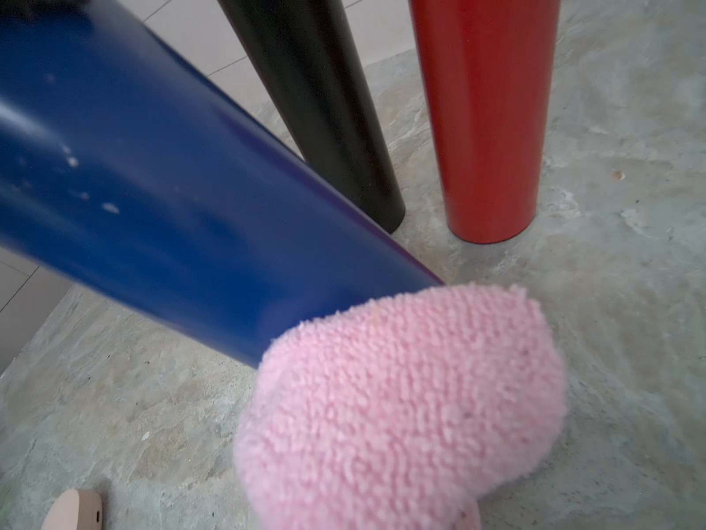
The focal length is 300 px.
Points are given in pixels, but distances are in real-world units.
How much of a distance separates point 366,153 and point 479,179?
8.4cm

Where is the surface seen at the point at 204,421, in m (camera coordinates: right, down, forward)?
(-0.135, 0.132, 0.253)

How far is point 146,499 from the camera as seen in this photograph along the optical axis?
0.231 metres

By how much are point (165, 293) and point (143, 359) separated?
35.6 cm

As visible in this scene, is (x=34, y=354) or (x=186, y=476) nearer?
(x=186, y=476)

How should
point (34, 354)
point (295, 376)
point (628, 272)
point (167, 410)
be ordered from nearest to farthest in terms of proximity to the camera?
1. point (295, 376)
2. point (628, 272)
3. point (167, 410)
4. point (34, 354)

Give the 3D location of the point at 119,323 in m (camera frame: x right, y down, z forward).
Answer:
(-0.338, 0.079, 0.402)

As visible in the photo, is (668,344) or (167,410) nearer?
(668,344)

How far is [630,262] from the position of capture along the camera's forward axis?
0.656ft

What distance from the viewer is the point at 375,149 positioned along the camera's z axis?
0.238 metres

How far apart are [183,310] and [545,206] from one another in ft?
0.871

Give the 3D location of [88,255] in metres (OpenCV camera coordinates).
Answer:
(-0.057, -0.002, 0.060)

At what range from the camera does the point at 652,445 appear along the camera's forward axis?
0.149 m

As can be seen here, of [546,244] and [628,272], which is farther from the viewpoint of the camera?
[546,244]

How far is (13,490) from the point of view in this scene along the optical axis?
300 mm

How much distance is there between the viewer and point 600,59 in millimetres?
315

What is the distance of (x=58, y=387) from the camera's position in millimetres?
376

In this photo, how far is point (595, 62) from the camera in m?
0.314

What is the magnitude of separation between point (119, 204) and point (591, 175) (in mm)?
301

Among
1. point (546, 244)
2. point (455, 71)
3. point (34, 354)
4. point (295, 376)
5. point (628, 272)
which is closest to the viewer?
point (295, 376)

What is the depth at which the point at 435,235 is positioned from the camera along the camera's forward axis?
272 mm

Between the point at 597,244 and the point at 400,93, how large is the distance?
32.3 centimetres
